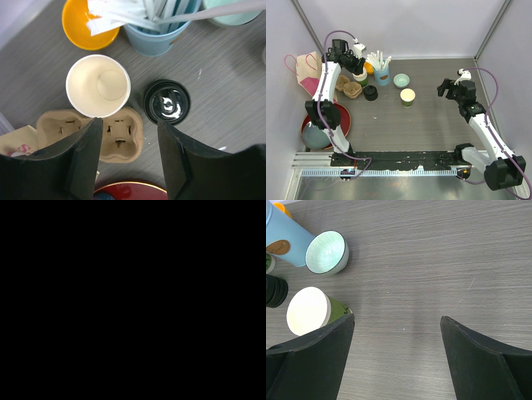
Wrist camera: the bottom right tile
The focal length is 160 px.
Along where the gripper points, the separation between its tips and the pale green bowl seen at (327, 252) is 28.4 centimetres.
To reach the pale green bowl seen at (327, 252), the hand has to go left.
